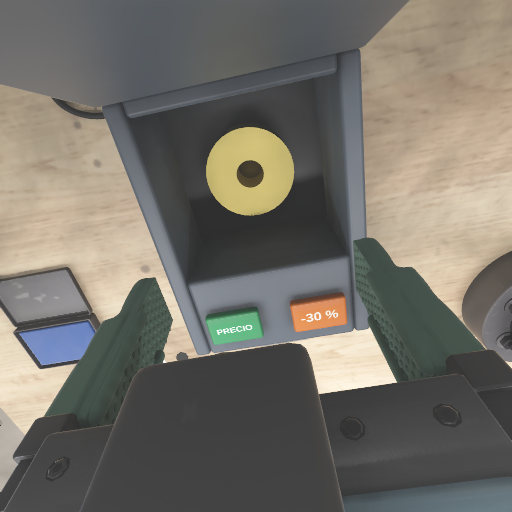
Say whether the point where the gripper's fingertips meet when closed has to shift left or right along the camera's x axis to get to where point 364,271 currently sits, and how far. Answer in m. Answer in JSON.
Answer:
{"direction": "right", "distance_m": 0.045}

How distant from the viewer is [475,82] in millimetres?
305

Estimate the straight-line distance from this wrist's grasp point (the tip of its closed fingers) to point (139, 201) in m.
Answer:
0.130

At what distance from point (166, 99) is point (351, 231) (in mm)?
163

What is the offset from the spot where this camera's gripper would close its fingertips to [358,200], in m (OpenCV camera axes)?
(0.076, -0.055, 0.082)

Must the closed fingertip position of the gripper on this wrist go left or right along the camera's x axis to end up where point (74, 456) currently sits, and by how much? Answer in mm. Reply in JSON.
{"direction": "left", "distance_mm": 39}

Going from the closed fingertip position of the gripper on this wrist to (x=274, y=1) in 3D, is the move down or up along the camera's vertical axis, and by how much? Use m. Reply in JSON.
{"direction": "up", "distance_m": 0.095}

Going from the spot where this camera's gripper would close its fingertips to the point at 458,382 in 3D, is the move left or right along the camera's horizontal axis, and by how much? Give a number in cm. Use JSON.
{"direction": "right", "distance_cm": 4.1}

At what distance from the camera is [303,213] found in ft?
1.131

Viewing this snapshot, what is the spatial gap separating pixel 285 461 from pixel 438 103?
371mm

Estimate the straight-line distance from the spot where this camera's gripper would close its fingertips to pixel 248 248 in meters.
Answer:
0.154

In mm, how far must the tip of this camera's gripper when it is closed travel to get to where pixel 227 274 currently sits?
119

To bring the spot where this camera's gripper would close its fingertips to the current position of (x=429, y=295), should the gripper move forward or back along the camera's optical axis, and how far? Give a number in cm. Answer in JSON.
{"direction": "back", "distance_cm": 5.4}

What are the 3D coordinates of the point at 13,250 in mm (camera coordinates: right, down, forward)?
(-292, -7, 384)

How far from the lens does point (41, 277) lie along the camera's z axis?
399mm

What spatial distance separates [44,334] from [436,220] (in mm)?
519

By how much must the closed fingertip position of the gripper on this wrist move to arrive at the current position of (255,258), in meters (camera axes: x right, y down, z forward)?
(-0.001, -0.011, 0.132)

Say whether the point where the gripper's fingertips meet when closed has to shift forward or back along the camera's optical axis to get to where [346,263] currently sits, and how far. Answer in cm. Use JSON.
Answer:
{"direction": "forward", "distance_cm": 10.8}

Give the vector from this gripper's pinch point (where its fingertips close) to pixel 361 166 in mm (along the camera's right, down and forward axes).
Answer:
(75, -77, 70)

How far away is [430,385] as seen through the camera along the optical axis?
6.6cm
